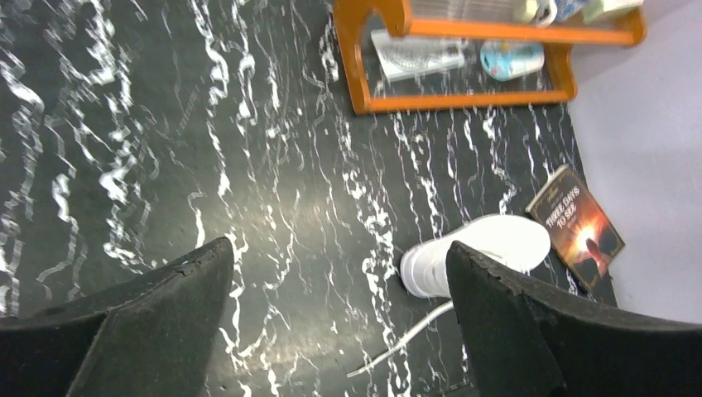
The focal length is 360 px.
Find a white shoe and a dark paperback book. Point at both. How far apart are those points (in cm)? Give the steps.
White shoe: pixel (505, 236), depth ~ 57.9 cm
Dark paperback book: pixel (564, 208), depth ~ 68.6 cm
Difference in the image plane ~ 16.8 cm
Depth difference = 68.6 - 57.9 = 10.7 cm
Straight-line distance = sqrt(difference in the image plane**2 + depth difference**2) = sqrt(16.8**2 + 10.7**2) = 19.9 cm
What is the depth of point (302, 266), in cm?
49.1
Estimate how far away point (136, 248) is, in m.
0.42
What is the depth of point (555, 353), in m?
0.07
